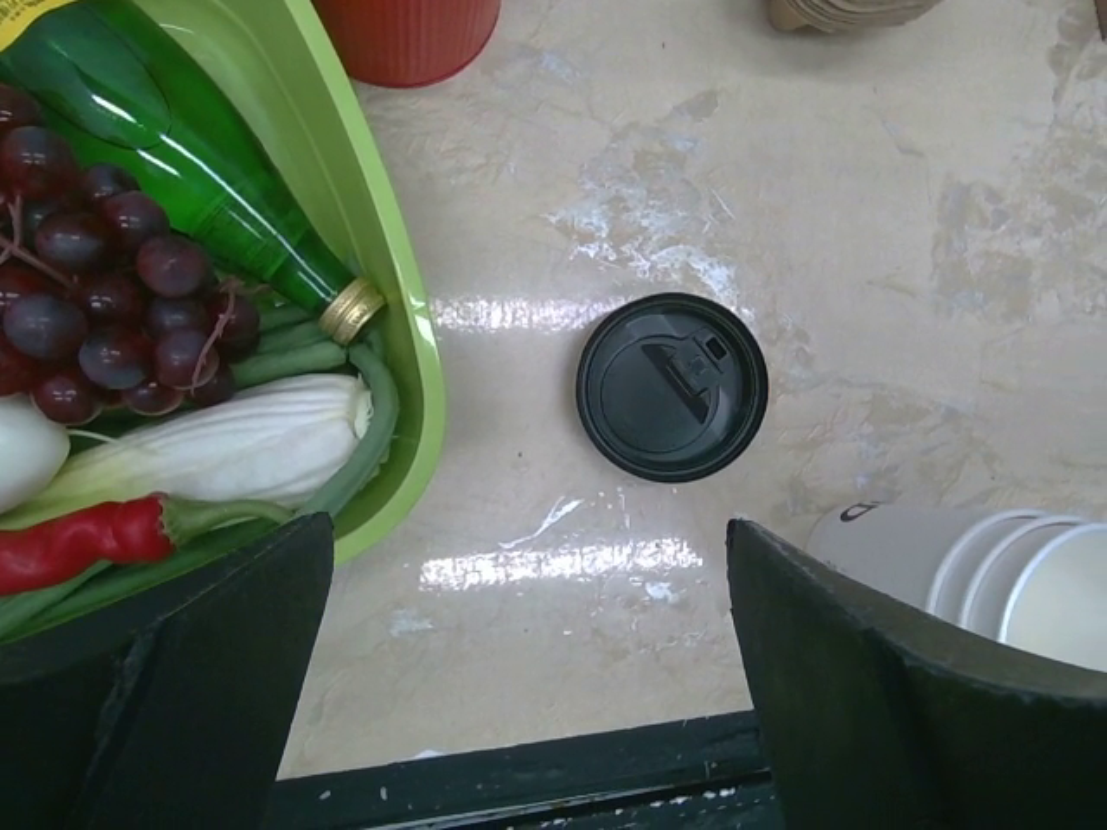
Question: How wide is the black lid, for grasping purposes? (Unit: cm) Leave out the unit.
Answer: 9.5

